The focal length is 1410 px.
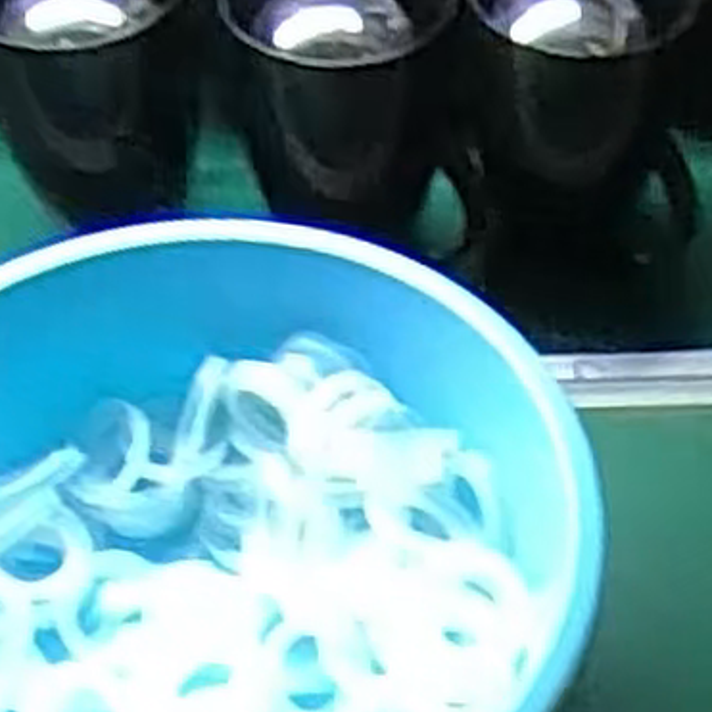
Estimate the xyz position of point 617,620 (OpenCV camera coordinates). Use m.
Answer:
(0.135, 0.136, 0.711)

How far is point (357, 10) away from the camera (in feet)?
2.702

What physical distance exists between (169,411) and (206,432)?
2.3 cm

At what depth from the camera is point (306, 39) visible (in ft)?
2.731

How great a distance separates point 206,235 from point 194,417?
0.097 m

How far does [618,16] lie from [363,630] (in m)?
0.393

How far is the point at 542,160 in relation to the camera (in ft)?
2.887

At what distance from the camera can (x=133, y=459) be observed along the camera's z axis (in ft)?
2.524

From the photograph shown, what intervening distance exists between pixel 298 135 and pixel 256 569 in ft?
0.956

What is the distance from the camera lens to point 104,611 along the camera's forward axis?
29.15 inches

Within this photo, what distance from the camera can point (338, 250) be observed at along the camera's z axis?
2.411ft

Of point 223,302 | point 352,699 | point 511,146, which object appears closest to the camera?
point 352,699

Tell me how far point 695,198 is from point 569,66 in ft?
0.492

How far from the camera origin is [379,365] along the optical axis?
2.414 ft

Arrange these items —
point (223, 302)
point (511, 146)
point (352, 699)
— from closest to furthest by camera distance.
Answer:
point (352, 699) < point (223, 302) < point (511, 146)

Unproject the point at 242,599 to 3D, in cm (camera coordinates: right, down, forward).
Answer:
(-5.9, 12.7, 72.7)

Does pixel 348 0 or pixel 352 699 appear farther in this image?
pixel 348 0

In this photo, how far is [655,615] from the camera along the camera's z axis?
71.3 centimetres

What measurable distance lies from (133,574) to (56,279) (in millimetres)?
162

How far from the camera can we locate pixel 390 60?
2.637ft

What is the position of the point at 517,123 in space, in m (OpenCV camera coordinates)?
(0.097, -0.138, 0.851)

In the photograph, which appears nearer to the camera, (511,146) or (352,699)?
(352,699)
